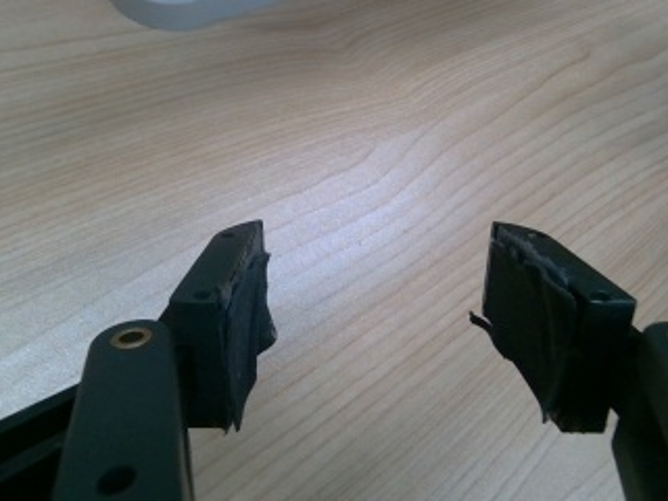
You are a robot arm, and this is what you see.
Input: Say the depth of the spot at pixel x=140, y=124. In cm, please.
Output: 15.6 cm
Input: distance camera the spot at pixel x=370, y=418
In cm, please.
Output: 13.9 cm
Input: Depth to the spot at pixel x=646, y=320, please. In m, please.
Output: 0.184 m
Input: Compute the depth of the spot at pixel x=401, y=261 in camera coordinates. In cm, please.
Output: 16.3 cm
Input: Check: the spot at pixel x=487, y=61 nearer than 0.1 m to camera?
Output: no
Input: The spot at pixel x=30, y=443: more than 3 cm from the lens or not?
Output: yes
